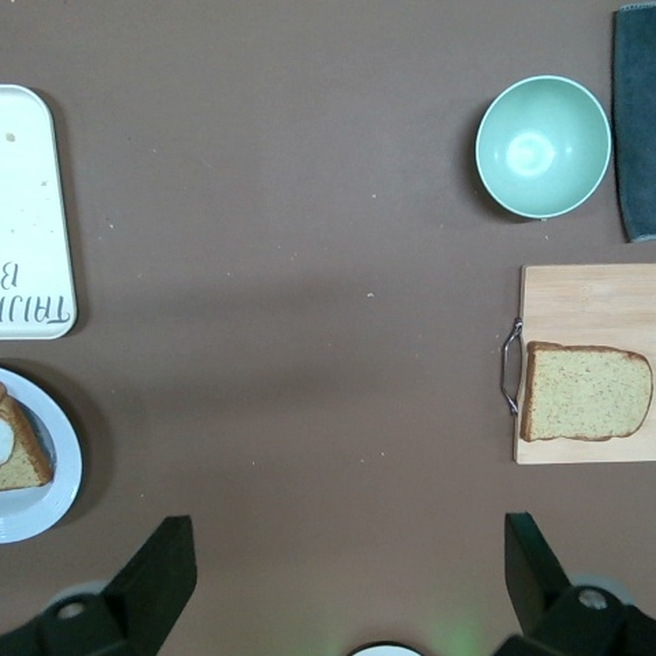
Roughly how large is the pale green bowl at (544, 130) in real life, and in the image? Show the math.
True span ~ 13.4 cm
Opposite edges: (543, 75), (543, 217)
Apparent span = 217 - 75 = 142 px
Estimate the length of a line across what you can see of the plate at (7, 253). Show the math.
True span ~ 27.3 cm
Opposite edges: (10, 85), (10, 338)
Apparent span = 338 - 85 = 253 px
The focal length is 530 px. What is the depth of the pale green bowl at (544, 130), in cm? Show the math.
Depth = focal length * true span / apparent span = 530 * 13.4 / 142 = 50.0 cm
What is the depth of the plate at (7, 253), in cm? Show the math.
Depth = focal length * true span / apparent span = 530 * 27.3 / 253 = 57.2 cm
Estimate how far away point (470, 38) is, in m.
0.540
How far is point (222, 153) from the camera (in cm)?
56.2
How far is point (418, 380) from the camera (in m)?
0.620
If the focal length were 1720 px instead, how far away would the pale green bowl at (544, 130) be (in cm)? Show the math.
Depth = focal length * true span / apparent span = 1720 * 13.4 / 142 = 162.3 cm
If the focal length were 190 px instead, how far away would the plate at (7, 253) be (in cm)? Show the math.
Depth = focal length * true span / apparent span = 190 * 27.3 / 253 = 20.5 cm
